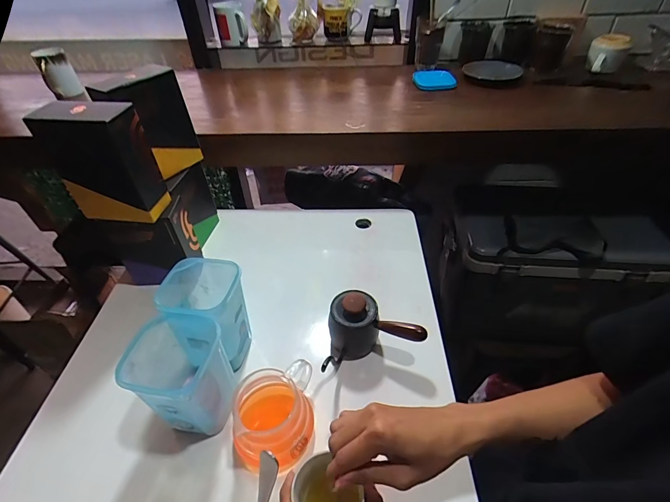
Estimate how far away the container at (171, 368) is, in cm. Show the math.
Endpoints: (114, 377), (236, 377)
Actual span ~ 15.7 cm
Apparent span = 236 - 114 = 122 px
Focal length ~ 350 px
Depth = focal length * actual span / apparent span = 350 * 15.7 / 122 = 45.0 cm
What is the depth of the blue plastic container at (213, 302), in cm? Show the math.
Endpoints: (197, 257), (197, 365)
Actual span ~ 15.6 cm
Apparent span = 365 - 257 = 108 px
Depth = focal length * actual span / apparent span = 350 * 15.6 / 108 = 50.6 cm
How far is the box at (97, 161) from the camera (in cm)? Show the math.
Endpoints: (66, 100), (145, 223)
Actual span ~ 21.0 cm
Apparent span = sqrt((145 - 66)**2 + (223 - 100)**2) = 146 px
Depth = focal length * actual span / apparent span = 350 * 21.0 / 146 = 50.3 cm
